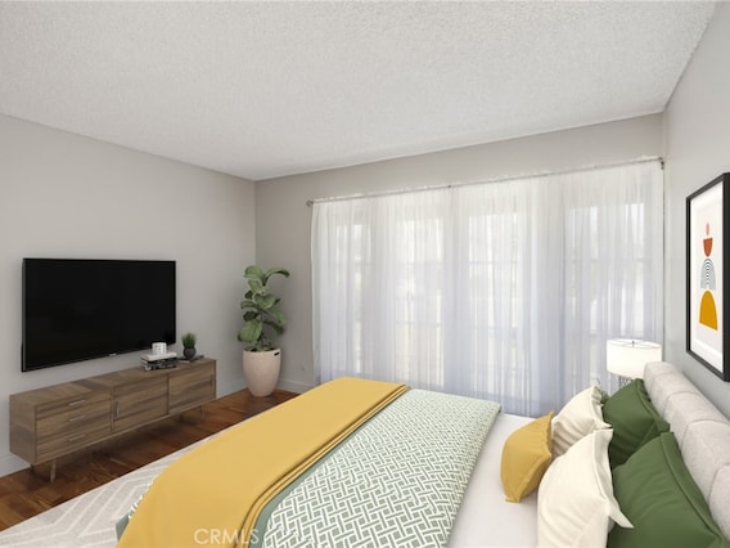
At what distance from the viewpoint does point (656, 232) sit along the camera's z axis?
2700 millimetres

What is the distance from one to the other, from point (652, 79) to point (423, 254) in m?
2.19

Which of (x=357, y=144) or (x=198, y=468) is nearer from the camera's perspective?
(x=198, y=468)

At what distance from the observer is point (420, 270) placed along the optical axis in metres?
3.78

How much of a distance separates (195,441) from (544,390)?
10.3 ft

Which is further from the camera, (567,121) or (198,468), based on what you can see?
(567,121)

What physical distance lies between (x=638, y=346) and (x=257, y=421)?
2380 millimetres

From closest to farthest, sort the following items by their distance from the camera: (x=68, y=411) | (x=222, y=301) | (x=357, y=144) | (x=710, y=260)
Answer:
(x=710, y=260) → (x=68, y=411) → (x=357, y=144) → (x=222, y=301)

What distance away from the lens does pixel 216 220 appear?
4.49 m

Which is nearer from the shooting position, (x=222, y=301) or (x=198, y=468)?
(x=198, y=468)

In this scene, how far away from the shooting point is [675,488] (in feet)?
3.33

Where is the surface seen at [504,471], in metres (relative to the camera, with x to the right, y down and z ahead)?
(0.64, 0.90, 1.64)

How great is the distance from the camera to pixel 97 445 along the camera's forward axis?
3.25m

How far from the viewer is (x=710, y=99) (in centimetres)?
170

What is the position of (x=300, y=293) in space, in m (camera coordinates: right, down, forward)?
(-0.81, 0.25, 4.64)

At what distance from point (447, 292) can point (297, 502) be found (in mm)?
2534

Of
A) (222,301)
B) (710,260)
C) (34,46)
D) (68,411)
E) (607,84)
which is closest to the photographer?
(710,260)

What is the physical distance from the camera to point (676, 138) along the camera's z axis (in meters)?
2.34

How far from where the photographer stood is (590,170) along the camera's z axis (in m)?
2.98

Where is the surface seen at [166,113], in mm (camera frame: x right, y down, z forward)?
(-1507, -1220, 2820)

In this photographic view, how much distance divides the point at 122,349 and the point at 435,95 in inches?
139

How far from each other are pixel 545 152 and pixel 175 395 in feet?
13.3

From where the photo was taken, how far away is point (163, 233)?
392 centimetres
